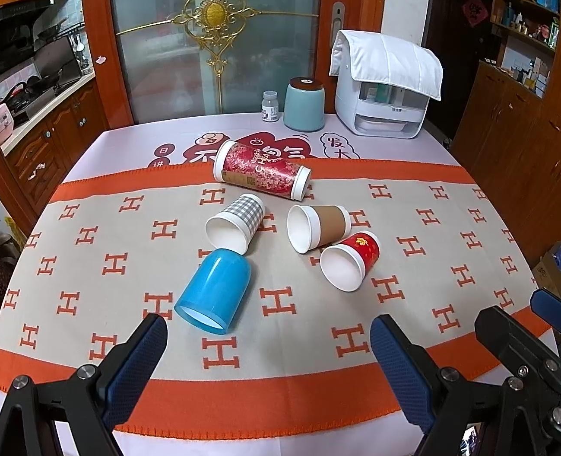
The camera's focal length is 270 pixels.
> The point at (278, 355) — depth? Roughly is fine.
31 centimeters
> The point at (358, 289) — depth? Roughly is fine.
39 centimeters
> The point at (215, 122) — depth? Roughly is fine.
74 centimeters
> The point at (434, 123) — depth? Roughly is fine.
265 centimeters
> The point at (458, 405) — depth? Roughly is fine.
5 centimeters
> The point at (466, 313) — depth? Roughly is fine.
36 centimeters
